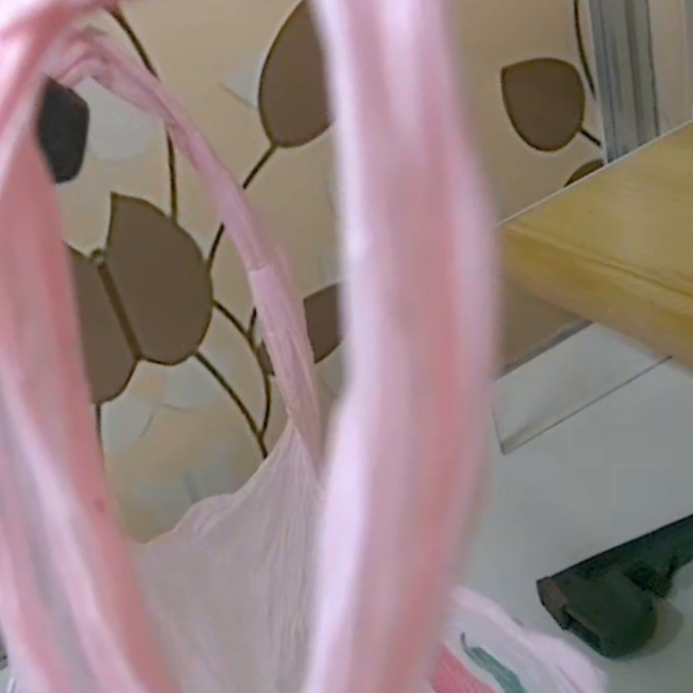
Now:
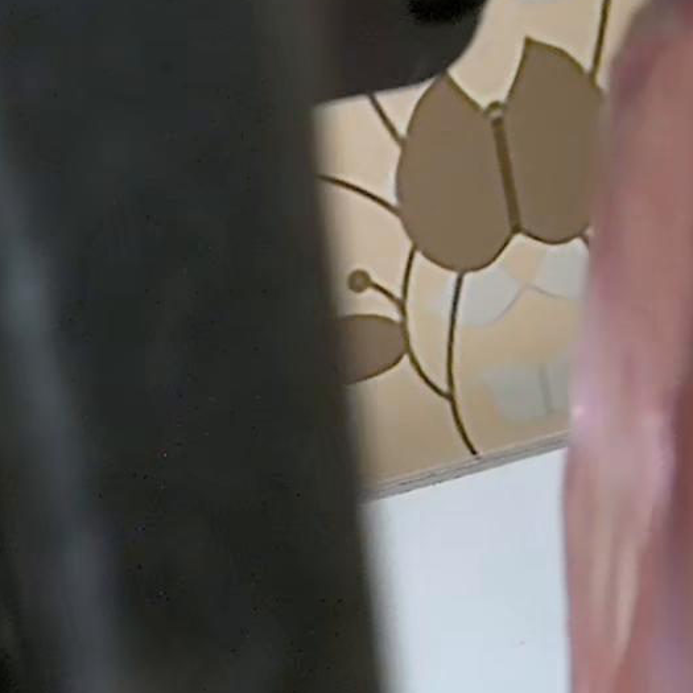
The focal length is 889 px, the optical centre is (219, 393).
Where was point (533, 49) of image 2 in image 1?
[120, 202]
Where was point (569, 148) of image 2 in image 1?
[168, 283]
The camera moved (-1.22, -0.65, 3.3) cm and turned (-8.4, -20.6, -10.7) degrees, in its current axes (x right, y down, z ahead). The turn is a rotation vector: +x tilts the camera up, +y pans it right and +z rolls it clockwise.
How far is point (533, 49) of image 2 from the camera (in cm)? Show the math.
Same point in image 1: (120, 202)
Lens distortion: small, but non-square pixels can throw off triangulation
Depth ≈ 57.9 cm
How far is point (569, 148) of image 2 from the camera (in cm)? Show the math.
Same point in image 1: (168, 283)
Lens distortion: small, but non-square pixels can throw off triangulation
Depth ≈ 60.9 cm
